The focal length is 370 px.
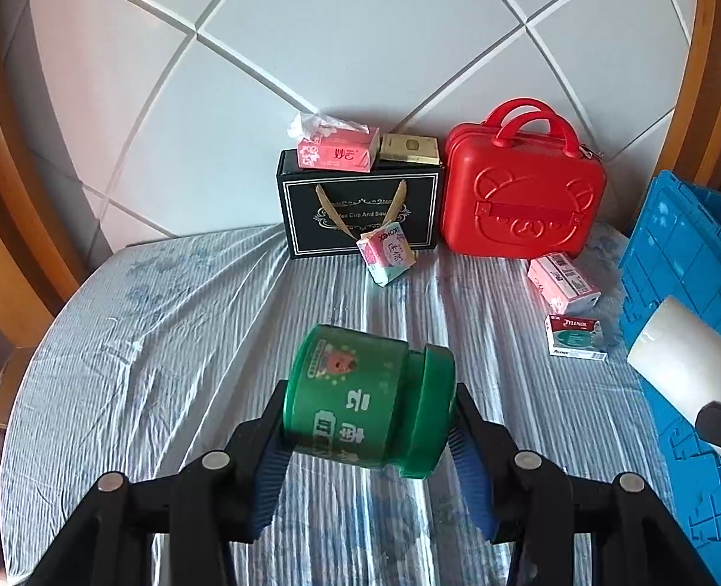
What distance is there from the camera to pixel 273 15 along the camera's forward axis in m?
0.479

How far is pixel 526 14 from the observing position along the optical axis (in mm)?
486

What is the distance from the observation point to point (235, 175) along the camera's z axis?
2.290ft

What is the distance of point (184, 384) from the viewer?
512 millimetres

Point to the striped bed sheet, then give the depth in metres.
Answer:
[178, 347], 0.560 metres

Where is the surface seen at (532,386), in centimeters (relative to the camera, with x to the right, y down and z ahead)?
(25.7, 14.0, 49.3)

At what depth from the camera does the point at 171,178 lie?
2.217ft

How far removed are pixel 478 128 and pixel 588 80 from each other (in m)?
0.333

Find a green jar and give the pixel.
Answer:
[369,401]

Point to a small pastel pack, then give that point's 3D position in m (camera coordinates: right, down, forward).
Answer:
[387,255], at (0.046, -0.064, 0.614)

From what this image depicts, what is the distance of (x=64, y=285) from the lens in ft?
2.276

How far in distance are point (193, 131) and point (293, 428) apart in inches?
27.55

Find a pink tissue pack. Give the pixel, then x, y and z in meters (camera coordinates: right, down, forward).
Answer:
[336, 150], at (-0.037, -0.220, 0.536)

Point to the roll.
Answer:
(703,371)

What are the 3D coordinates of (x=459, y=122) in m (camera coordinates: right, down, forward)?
(0.197, -0.343, 0.658)

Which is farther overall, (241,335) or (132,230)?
(132,230)

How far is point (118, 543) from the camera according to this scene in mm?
46

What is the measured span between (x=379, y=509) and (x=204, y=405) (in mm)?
285

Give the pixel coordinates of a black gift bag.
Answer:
[357, 210]

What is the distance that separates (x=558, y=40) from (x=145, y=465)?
1.026 m

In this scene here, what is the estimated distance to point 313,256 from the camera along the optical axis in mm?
701

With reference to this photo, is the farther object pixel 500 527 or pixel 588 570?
pixel 588 570

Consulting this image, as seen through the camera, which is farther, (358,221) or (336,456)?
(358,221)
